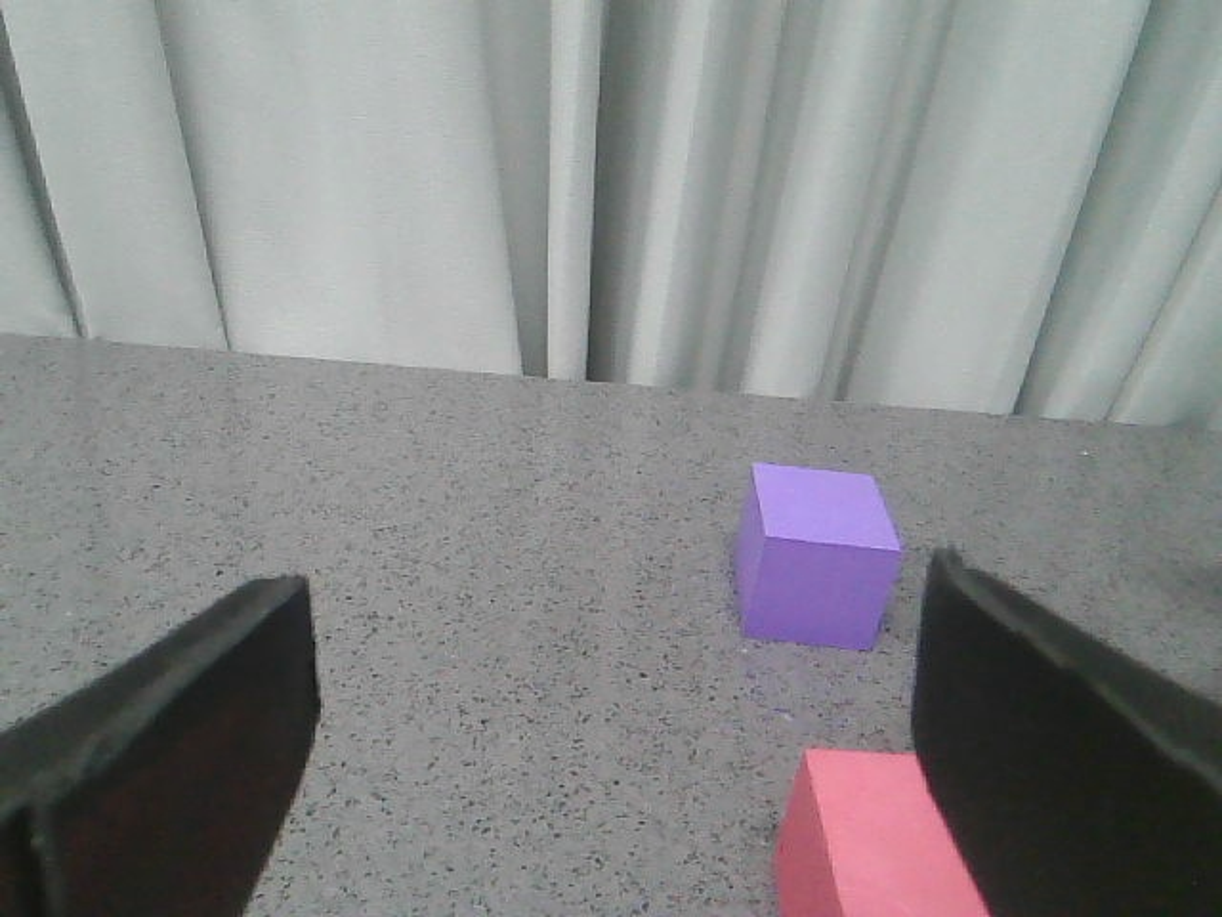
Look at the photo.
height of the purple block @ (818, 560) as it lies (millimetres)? About 60 millimetres
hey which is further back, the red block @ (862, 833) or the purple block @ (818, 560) The purple block
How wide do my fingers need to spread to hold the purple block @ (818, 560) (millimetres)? About 78 millimetres
